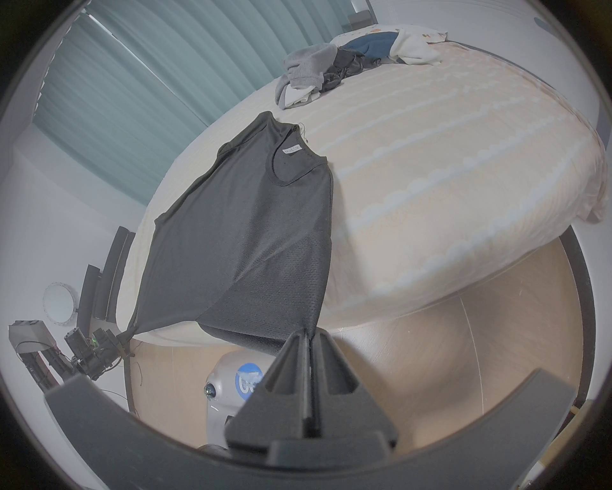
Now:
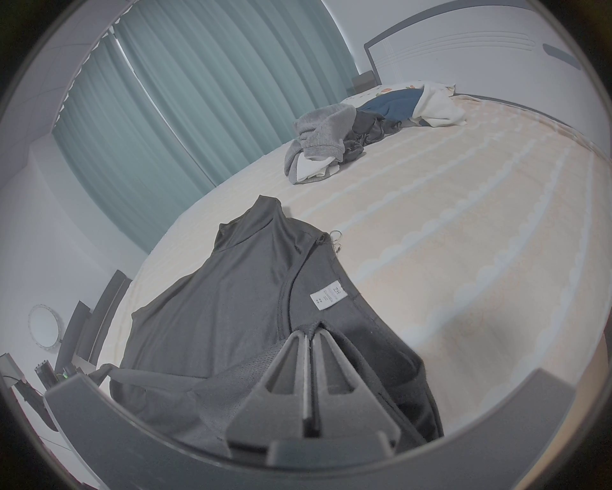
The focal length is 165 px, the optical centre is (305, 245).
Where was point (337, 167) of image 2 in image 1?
[317, 94]
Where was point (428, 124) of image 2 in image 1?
[404, 62]
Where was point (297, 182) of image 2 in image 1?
[285, 107]
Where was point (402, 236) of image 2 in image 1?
[349, 129]
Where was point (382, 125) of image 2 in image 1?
[361, 61]
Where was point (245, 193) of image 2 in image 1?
[241, 124]
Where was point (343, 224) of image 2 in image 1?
[313, 130]
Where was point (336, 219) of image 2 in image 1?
[310, 126]
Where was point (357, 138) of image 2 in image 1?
[337, 72]
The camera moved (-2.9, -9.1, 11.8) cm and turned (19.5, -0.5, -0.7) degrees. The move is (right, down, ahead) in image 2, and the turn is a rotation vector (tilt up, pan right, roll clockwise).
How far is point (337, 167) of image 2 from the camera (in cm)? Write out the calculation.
In image 1: (317, 94)
Lens distortion: too large to triangulate
Depth: about 33.7 cm
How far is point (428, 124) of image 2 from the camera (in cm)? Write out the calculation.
In image 1: (404, 62)
Lens distortion: too large to triangulate
Depth: about 31.0 cm
